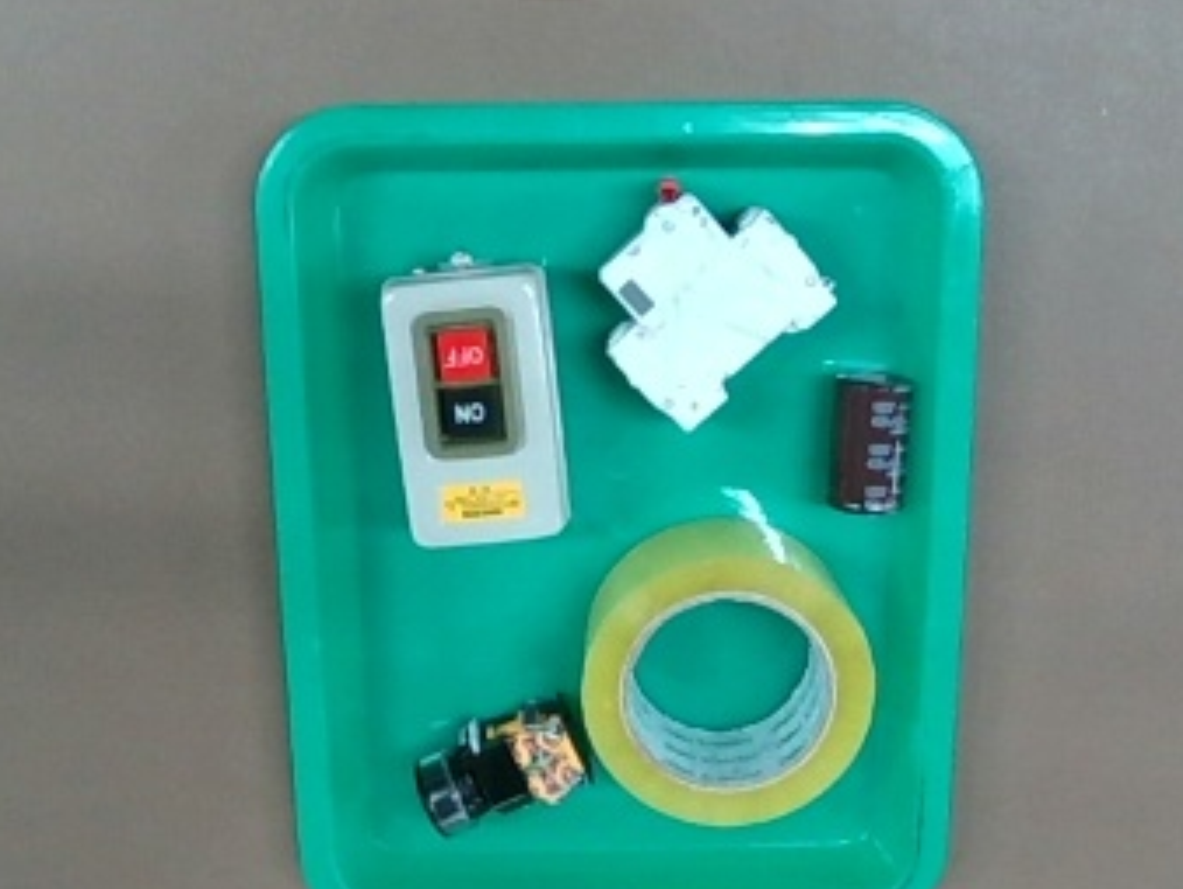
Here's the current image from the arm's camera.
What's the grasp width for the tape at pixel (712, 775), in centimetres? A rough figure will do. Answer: 11
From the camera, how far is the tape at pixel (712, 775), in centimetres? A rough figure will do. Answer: 53
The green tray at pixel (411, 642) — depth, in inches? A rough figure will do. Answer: 22
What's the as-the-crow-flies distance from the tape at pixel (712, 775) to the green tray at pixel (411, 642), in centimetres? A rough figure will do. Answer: 13
